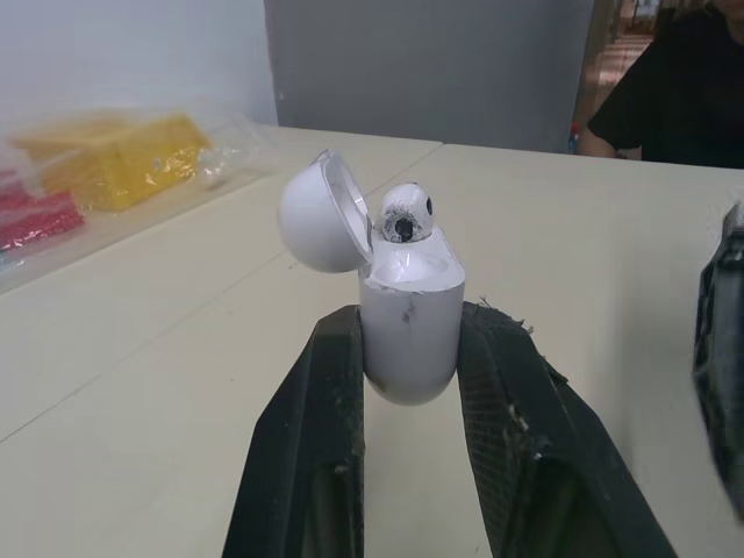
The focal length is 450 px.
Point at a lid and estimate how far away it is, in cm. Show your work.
Location: (323, 215)
Edge pixels: (306, 168), (340, 271)
Span in the image = sqrt((340 - 306)**2 + (271 - 168)**2) = 108 px
Real span ~ 2.0 cm
Distance from the camera = focal length * real span / span in the image = 450 * 2.0 / 108 = 8.3 cm
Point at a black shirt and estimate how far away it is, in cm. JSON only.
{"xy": [675, 107], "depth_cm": 88.9}
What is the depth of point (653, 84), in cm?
89.5
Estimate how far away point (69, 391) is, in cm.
22.9
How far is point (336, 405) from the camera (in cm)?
6.5
